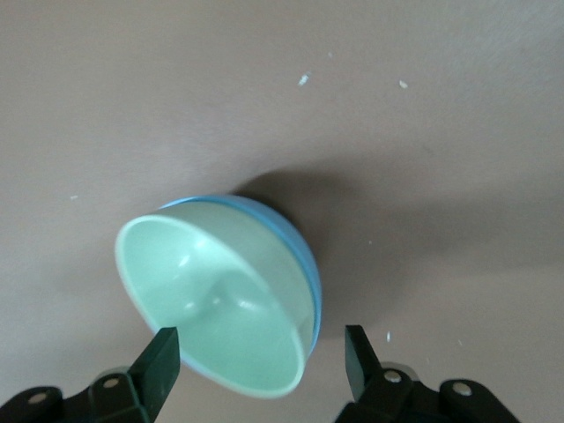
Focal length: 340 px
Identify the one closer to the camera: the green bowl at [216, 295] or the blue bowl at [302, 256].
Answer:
blue bowl
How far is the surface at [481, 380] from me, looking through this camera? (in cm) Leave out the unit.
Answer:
22.8
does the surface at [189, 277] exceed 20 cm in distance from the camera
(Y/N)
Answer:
Y
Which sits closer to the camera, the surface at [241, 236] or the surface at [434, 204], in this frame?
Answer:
surface at [241, 236]
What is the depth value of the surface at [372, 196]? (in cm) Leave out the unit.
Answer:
21.5
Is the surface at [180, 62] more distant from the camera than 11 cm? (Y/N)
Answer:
Y
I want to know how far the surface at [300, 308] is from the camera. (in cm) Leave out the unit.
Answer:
16.9
